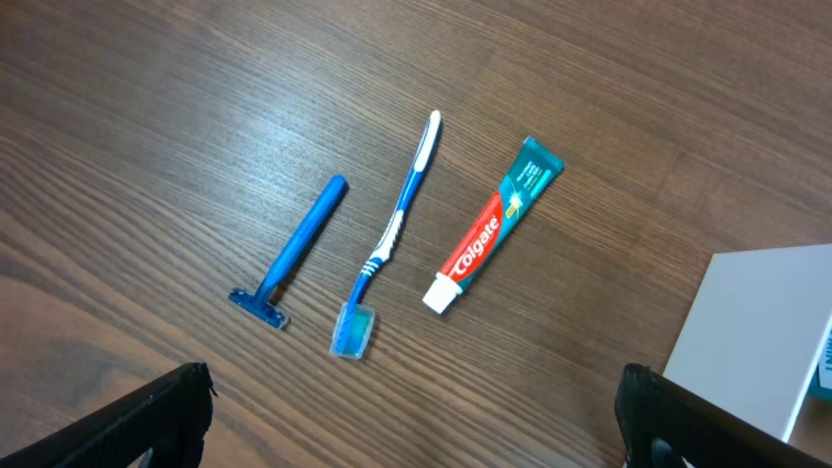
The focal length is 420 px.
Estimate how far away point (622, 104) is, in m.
0.33
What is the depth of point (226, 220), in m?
0.30
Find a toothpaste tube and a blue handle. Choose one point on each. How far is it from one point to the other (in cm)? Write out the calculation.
Toothpaste tube: pixel (536, 169), depth: about 30.6 cm
Blue handle: pixel (321, 208), depth: about 29.3 cm
Gap in the image plane: about 15.5 cm
Depth gap = 30.6 - 29.3 = 1.3 cm
Distance = sqrt(gap in the image plane^2 + depth gap^2) = sqrt(15.5^2 + 1.3^2) = 15.6 cm
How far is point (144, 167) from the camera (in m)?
0.30
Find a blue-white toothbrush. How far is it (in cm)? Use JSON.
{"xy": [354, 325], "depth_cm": 28.5}
